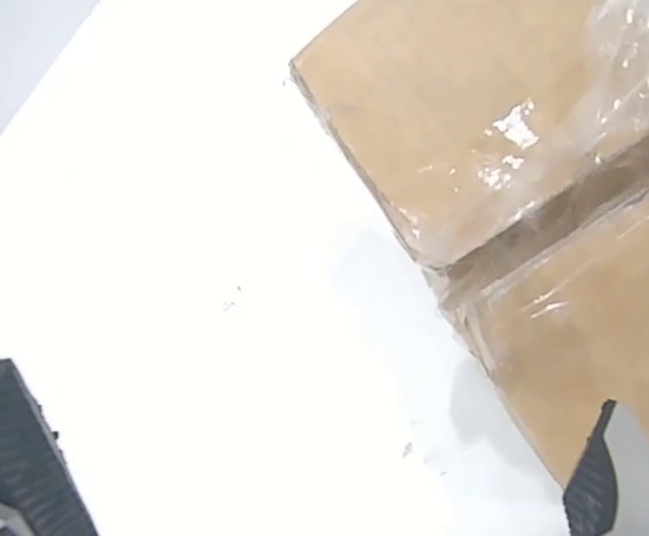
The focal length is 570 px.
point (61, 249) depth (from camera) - 0.488 m
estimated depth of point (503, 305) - 0.203 m
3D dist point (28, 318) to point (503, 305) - 0.431 m
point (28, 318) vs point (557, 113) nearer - Point (557, 113)
